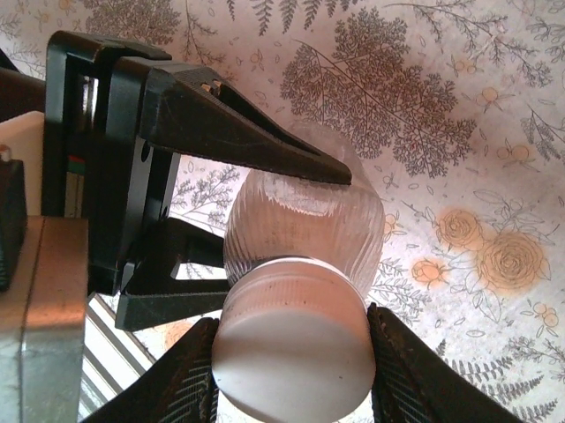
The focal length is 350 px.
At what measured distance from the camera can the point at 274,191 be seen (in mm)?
126

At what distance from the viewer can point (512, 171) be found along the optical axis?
243mm

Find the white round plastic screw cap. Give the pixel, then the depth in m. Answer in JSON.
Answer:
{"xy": [293, 330], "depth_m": 0.077}

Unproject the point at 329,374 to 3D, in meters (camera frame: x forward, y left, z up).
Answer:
(0.080, -0.011, -0.037)

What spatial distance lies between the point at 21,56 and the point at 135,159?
342mm

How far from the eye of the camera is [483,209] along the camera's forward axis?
24.7cm

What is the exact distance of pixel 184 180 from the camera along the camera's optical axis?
0.978 feet

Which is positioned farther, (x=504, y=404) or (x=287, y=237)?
(x=504, y=404)

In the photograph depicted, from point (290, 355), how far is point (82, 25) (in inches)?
14.73

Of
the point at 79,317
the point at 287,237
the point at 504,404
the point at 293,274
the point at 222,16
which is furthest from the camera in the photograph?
the point at 222,16

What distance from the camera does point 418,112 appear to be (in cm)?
25.7

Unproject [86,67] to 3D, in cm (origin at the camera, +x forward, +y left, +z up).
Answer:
(9.6, 5.6, 4.2)

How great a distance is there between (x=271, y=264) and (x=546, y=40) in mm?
274

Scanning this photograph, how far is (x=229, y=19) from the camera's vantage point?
289 millimetres

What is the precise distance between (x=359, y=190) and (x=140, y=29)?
0.28 metres

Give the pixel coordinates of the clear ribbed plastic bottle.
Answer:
(344, 229)

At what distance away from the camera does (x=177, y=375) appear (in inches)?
2.54

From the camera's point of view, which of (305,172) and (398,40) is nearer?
(305,172)

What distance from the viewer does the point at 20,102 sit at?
0.375ft
